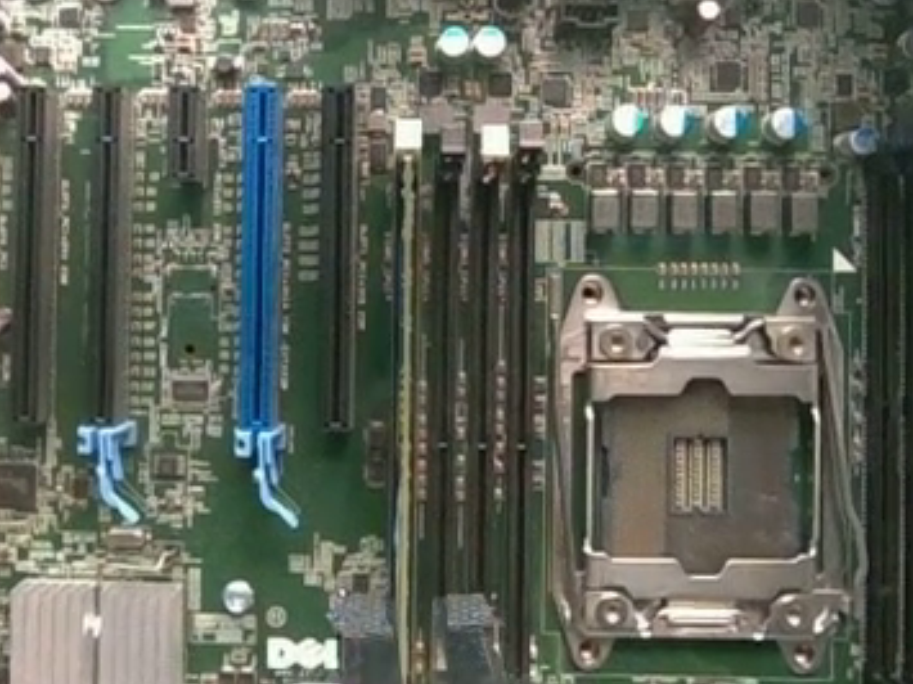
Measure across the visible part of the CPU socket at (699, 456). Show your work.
Actual size: about 8.5 cm
Endpoints: (697, 637), (702, 313)
Size in pixels = sqrt((702 - 697)^2 + (637 - 313)^2) = 324 px
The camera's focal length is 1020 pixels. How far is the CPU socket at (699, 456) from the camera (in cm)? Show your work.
Distance from the camera = focal length * actual size / size in pixels = 1020 * 8.5 / 324 = 26.8 cm
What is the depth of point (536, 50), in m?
0.28
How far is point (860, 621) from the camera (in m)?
0.27
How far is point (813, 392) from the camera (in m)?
0.26
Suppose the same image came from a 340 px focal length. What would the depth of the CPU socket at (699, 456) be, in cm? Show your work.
Distance from the camera = focal length * actual size / size in pixels = 340 * 8.5 / 324 = 8.9 cm
